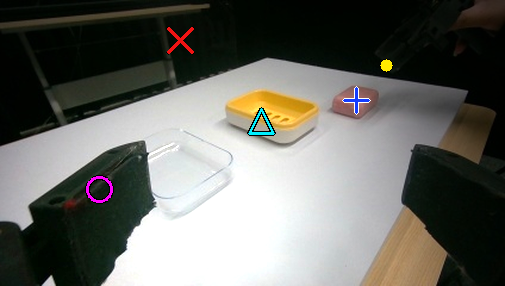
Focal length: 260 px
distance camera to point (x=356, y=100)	16.4 in.
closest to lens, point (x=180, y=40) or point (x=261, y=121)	Point (x=261, y=121).
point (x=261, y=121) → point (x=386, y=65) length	8.3 in.
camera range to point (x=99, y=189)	2.5 in.
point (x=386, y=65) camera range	15.4 in.
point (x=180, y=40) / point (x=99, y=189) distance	86.0 in.
